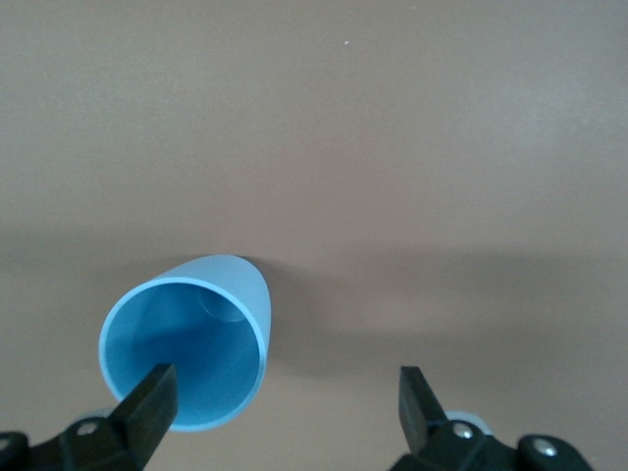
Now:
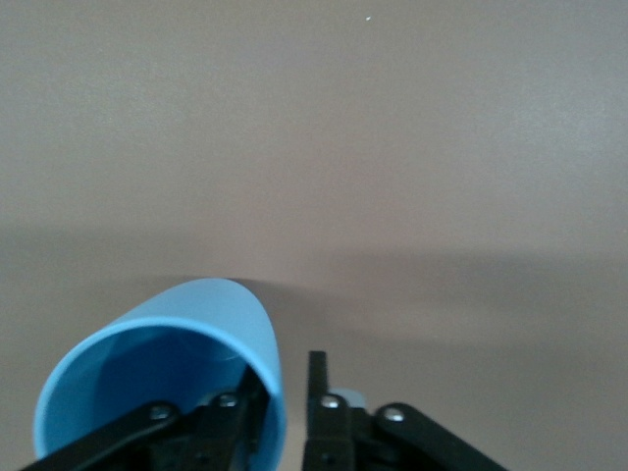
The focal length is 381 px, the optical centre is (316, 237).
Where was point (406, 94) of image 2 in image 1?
[377, 102]
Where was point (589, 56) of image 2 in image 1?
[522, 70]
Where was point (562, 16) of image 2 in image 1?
[500, 39]
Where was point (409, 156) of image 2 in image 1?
[380, 152]
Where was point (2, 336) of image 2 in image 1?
[55, 301]
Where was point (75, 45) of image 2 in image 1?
[112, 66]
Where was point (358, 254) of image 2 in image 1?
[341, 231]
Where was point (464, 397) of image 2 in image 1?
[429, 347]
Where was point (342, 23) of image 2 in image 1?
[325, 46]
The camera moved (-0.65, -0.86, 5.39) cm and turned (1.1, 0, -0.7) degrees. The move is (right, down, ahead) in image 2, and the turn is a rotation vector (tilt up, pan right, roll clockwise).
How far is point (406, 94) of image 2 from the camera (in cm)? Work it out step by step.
Match in image 1: (377, 102)
Lens distortion: small
With the camera's turn undone = (377, 102) rotated by (-1.1, 0, 0.7) degrees = (378, 111)
Shift in x = 378 - 406 = -28 px
Pixels from centre = 378 - 316 = 62 px
Depth = (focal length × move right - pixels from centre × move ahead) / shift = (381 × (-0.65) - 62 × 5.39) / (-28) = (-247.65 - 334.18) / (-28) = -581.83 / (-28) = 20.8 cm
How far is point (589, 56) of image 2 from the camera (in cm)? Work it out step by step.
Match in image 1: (522, 70)
Lens distortion: small
With the camera's turn undone = (522, 70) rotated by (-1.1, 0, 0.7) degrees = (522, 81)
Shift in x = 522 - 589 = -67 px
Pixels from centre = 522 - 316 = 206 px
Depth = (focal length × move right - pixels from centre × move ahead) / shift = (381 × (-0.65) - 206 × 5.39) / (-67) = (-247.65 - 1110.34) / (-67) = -1357.99 / (-67) = 20.3 cm
